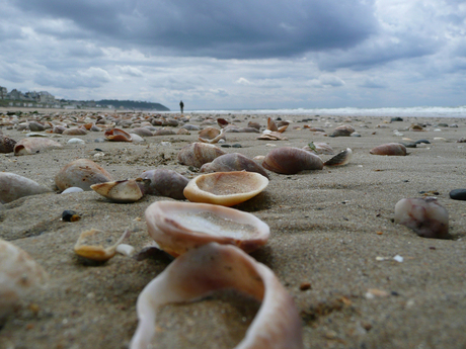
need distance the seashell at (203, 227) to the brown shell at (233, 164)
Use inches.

It's about 3.7 in.

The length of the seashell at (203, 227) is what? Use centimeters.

My estimate is 3.9 cm.

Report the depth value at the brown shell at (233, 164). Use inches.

Depth: 8.8 in.

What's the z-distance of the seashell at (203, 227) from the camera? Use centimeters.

Somewhere near 13.3 cm.

